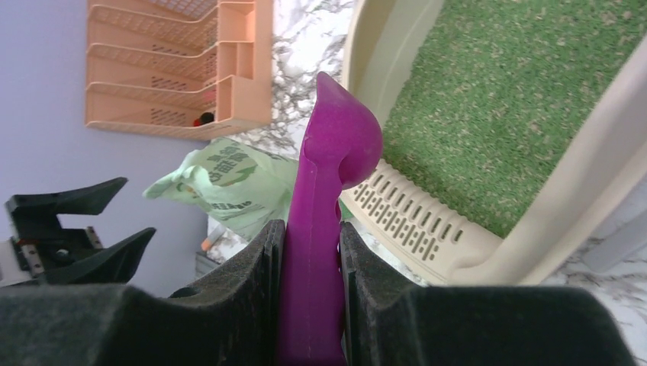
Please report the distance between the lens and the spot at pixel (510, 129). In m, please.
Roughly 0.345 m from the viewpoint.

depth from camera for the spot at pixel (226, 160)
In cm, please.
Around 38.6 cm.

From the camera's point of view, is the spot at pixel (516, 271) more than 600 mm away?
no

